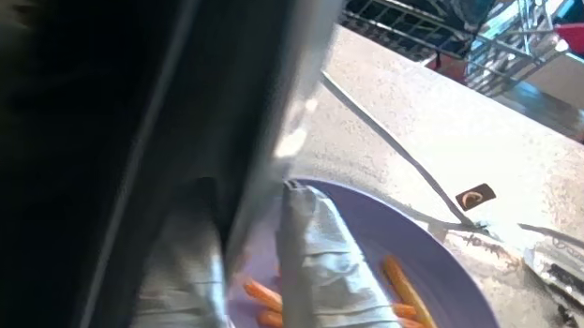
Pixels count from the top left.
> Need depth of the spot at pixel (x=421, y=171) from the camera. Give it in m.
Around 0.505m
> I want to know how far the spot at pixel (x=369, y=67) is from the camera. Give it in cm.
Around 63.3cm
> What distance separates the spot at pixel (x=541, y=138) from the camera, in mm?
Around 675mm
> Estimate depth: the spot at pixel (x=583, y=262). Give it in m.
Around 0.518m
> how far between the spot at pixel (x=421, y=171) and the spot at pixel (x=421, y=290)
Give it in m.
Around 0.121m
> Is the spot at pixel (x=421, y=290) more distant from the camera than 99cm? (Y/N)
N
